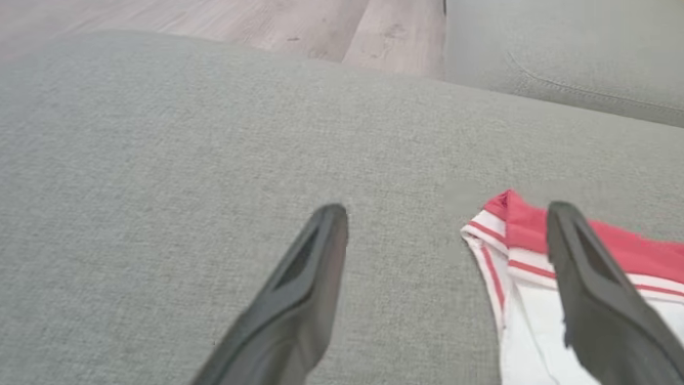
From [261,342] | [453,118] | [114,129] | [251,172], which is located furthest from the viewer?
[453,118]

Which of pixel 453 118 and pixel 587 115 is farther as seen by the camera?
pixel 587 115

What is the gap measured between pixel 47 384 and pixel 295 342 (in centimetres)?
17.1

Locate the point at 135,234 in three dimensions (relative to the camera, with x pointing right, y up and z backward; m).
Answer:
(-0.097, -0.020, -0.264)

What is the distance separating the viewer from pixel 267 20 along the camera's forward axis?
4.916 feet

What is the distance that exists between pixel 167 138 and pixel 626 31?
674mm

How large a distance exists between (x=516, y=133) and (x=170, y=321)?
0.881ft

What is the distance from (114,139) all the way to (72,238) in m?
0.085

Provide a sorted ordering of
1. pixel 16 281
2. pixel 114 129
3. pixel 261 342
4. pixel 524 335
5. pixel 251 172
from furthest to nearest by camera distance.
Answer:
pixel 114 129
pixel 251 172
pixel 16 281
pixel 524 335
pixel 261 342

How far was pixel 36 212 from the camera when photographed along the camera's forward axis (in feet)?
0.905

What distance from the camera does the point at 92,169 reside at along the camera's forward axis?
0.999 ft

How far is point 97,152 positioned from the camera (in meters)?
0.318

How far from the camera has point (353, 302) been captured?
0.777 feet

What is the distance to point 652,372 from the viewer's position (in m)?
0.062

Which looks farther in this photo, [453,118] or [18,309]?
[453,118]

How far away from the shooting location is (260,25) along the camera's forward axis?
146.8cm

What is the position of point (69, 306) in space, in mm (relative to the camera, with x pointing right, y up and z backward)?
(-112, -47, -232)

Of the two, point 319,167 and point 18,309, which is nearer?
point 18,309

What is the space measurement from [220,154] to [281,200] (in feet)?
0.188

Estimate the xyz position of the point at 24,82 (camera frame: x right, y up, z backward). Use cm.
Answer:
(-22.0, 7.8, -39.1)

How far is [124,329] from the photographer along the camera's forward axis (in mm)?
224

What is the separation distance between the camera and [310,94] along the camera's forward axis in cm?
39.7

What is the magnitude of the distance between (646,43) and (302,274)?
0.760 meters
